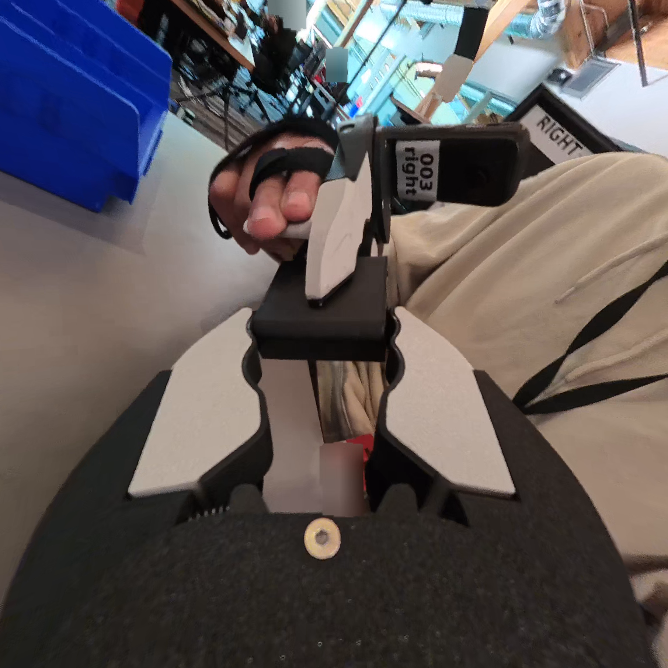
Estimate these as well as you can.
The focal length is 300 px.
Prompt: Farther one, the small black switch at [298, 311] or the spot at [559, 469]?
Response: The small black switch at [298, 311] is the farther one.

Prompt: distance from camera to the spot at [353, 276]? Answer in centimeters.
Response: The spot at [353, 276] sits about 12.7 centimeters away.

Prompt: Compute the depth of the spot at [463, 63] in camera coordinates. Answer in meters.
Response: It's roughly 1.913 meters from the lens.

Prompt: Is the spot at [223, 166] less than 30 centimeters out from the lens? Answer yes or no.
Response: yes

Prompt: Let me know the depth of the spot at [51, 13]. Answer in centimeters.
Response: Looks like 28.5 centimeters.

